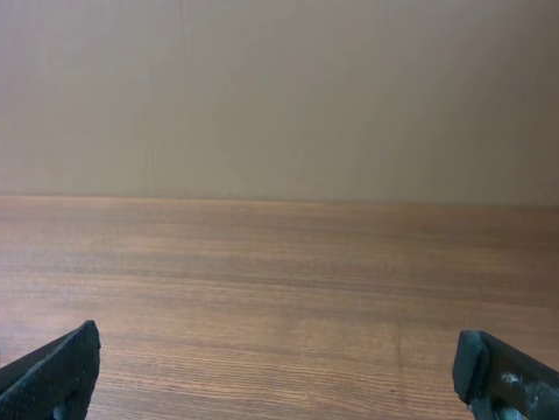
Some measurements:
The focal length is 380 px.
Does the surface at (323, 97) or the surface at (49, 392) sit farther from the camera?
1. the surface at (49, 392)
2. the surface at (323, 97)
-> 2. the surface at (323, 97)
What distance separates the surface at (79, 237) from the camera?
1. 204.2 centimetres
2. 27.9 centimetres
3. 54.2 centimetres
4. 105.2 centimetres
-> 3. 54.2 centimetres
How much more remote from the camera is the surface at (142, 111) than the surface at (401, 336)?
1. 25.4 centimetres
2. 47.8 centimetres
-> 1. 25.4 centimetres
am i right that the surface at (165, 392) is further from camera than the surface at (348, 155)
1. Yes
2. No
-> 2. No
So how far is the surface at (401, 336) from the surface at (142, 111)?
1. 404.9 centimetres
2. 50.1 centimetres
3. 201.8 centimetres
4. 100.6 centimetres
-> 2. 50.1 centimetres
